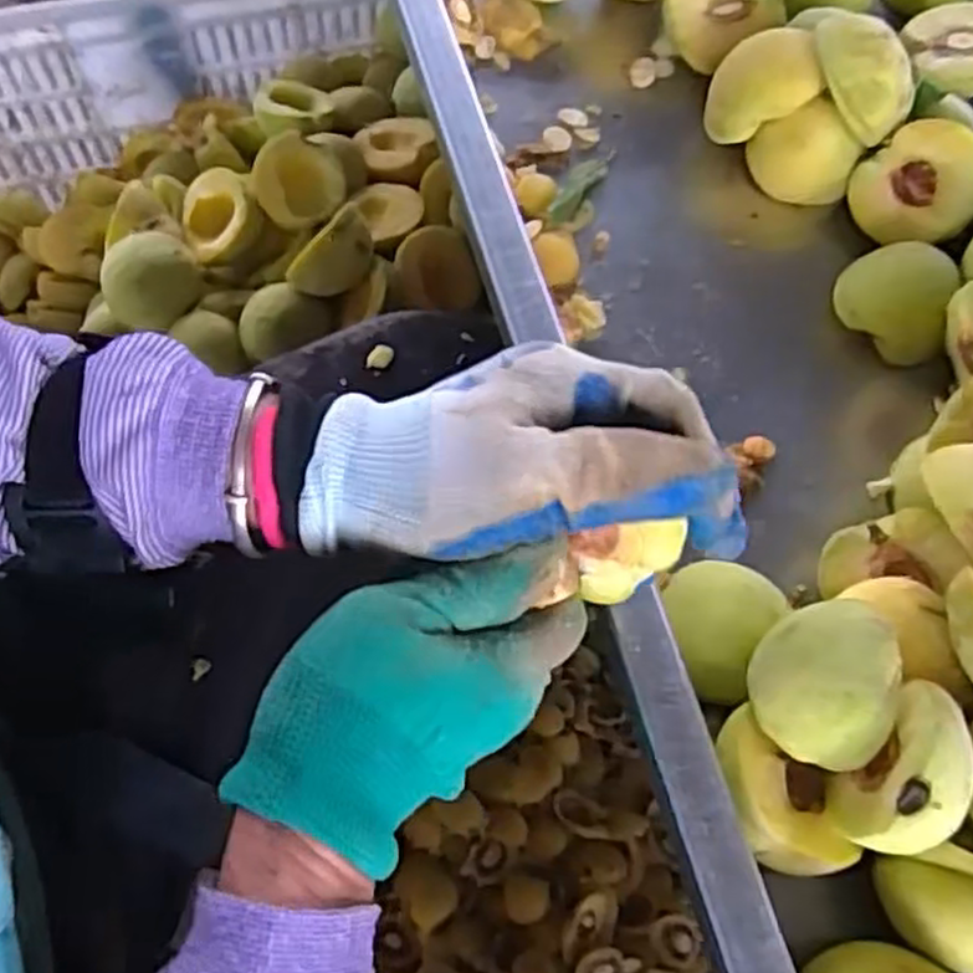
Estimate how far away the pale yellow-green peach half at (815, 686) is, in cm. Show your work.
Edges: (831, 600), (831, 772)
Real size ≈ 5.8 cm
Size in pixels = 772 − 600 = 172 px
Focal length ≈ 910 px
Distance from the camera = focal length × real size / size in pixels = 910 × 5.8 / 172 = 30.7 cm
